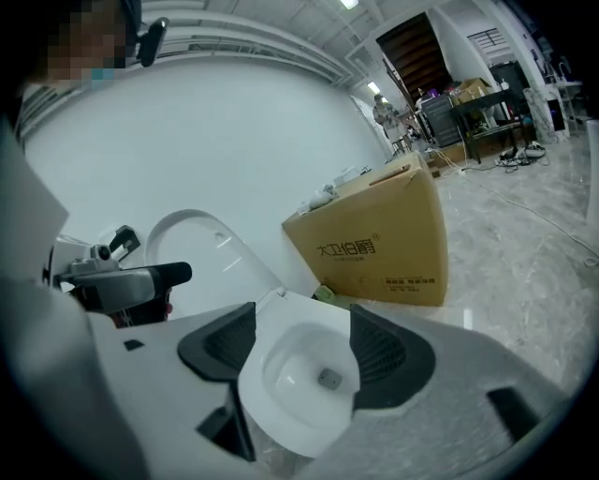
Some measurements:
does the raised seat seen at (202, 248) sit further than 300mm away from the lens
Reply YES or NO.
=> YES
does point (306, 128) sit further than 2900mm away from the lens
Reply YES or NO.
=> NO
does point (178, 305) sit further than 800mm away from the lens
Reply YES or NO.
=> NO
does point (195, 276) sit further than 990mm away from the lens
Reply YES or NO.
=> NO
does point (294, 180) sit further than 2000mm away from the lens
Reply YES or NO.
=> NO
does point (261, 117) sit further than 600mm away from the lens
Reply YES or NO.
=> YES
